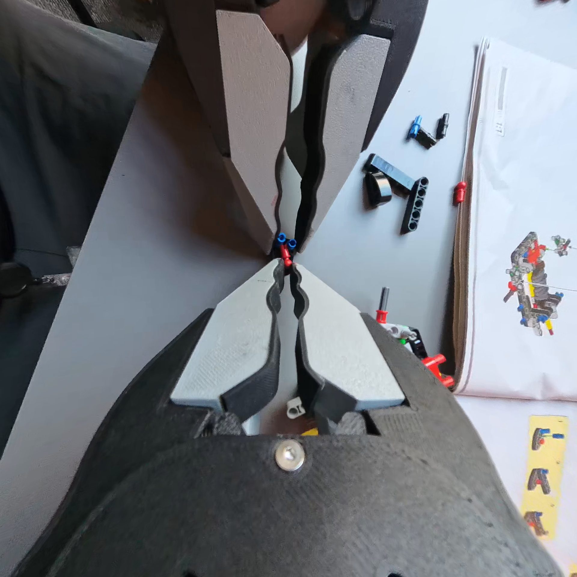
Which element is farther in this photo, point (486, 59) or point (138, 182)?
point (486, 59)

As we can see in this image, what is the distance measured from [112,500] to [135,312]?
0.122m

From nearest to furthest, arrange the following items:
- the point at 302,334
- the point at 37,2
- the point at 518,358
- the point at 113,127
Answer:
the point at 302,334, the point at 518,358, the point at 113,127, the point at 37,2

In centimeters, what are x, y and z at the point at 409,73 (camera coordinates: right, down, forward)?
(8.7, -15.4, 17.4)

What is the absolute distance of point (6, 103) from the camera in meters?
0.222

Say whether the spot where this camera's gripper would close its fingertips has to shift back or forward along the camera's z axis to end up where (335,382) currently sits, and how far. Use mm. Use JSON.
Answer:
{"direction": "back", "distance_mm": 84}

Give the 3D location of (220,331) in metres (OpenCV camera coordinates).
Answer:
(-0.024, 0.015, 0.086)

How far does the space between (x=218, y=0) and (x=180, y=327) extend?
143 millimetres

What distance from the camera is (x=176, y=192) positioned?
149mm

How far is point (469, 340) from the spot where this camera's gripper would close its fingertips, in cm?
13.5

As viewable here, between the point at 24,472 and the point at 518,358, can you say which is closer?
the point at 24,472

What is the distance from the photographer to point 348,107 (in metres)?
0.103

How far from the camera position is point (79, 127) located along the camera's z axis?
24.2cm

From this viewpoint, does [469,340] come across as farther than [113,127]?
No

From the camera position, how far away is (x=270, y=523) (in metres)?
0.041

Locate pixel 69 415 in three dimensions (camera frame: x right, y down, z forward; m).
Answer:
(-0.127, 0.074, 0.141)

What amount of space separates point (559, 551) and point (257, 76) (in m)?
0.388

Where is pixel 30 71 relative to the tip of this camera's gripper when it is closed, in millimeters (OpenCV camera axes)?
(-240, -188, 73)

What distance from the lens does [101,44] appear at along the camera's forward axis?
0.796ft

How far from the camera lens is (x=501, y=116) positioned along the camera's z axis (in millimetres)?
183

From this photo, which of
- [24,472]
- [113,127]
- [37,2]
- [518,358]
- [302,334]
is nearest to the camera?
[302,334]

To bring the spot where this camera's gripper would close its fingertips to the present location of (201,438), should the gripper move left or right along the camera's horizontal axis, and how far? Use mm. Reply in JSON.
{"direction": "left", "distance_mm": 18}

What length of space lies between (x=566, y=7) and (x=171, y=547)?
1.288ft

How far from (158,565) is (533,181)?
28.6 cm

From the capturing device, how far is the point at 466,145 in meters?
0.183

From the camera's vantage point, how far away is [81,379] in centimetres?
14.2

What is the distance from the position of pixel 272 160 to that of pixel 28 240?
0.915 ft
